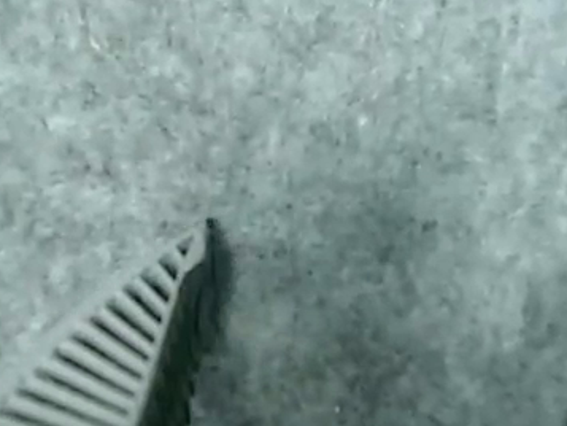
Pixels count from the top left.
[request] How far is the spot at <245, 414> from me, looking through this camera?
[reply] Estimated at 14.4 centimetres.
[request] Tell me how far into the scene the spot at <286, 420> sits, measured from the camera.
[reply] It's roughly 14.4 centimetres from the lens.
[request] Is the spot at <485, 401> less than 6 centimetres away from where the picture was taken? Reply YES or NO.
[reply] NO.
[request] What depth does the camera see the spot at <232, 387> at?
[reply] Looks like 14.3 centimetres.
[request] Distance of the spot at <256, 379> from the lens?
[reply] 14.3 centimetres from the camera.
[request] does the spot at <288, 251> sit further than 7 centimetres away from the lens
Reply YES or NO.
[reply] YES.
